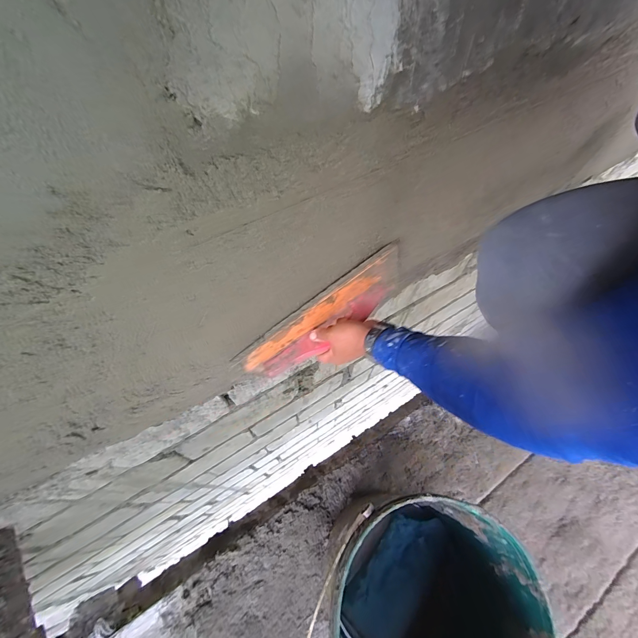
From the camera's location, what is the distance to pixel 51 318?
0.937ft

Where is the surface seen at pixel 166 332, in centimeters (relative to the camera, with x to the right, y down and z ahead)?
(-19.1, 1.8, 38.6)

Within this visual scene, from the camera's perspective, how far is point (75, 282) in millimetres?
273

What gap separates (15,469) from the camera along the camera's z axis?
42.6 centimetres

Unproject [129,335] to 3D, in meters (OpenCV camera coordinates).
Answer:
(-0.219, 0.019, 0.355)

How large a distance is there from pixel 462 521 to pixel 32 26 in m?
0.501

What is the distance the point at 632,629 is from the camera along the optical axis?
0.382m

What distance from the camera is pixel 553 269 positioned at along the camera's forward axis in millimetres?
300

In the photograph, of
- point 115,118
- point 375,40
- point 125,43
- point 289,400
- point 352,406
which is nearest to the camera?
point 125,43

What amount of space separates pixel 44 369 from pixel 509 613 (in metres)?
0.511

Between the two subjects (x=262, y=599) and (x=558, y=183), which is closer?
(x=262, y=599)

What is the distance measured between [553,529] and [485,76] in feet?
1.995

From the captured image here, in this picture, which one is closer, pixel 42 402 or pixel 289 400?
pixel 42 402

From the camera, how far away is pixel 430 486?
0.455 m

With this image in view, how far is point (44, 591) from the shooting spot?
4.048ft

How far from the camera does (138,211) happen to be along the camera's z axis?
25.7cm

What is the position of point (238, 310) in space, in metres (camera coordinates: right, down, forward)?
(-0.113, -0.012, 0.433)

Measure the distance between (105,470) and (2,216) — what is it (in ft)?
2.289

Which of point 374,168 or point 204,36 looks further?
point 374,168

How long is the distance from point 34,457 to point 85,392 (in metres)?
0.157

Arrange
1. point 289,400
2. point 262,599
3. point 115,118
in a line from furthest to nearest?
point 289,400
point 262,599
point 115,118

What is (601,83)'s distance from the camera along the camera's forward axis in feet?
1.762

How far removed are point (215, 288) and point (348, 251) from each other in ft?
0.701
